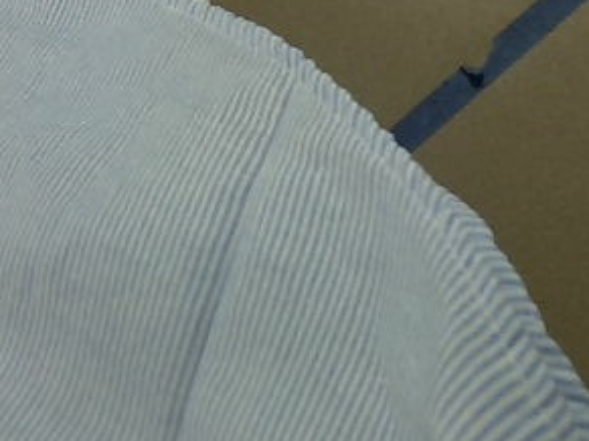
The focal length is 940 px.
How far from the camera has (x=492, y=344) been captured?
0.561ft

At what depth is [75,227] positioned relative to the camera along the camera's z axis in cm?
26.0

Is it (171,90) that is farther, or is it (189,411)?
(171,90)

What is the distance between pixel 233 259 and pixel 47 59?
4.09 inches

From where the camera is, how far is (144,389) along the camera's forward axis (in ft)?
0.80

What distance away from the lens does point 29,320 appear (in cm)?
26.3

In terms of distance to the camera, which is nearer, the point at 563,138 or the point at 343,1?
the point at 563,138

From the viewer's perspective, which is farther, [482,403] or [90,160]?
[90,160]

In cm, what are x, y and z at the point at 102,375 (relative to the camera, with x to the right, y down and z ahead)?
(-4.9, 4.0, 25.0)

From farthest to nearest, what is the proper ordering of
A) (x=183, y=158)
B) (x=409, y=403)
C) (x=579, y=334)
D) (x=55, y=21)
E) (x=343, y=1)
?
1. (x=55, y=21)
2. (x=343, y=1)
3. (x=183, y=158)
4. (x=579, y=334)
5. (x=409, y=403)

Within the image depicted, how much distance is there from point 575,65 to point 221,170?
98 mm

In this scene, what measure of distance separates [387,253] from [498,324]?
1.85 inches

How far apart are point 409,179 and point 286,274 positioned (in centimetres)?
4.0

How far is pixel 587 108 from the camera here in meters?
0.24

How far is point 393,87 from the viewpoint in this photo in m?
0.26

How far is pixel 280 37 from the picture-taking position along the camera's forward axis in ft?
0.94

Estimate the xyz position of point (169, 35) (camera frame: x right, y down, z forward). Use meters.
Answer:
(-0.036, -0.054, 0.278)

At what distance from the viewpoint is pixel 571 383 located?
16.7 centimetres

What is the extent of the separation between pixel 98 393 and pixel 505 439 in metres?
0.12

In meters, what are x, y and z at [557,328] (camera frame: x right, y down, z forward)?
(0.066, 0.027, 0.229)

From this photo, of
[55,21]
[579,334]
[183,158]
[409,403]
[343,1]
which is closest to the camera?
[409,403]

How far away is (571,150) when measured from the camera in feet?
0.78

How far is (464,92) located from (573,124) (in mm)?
32
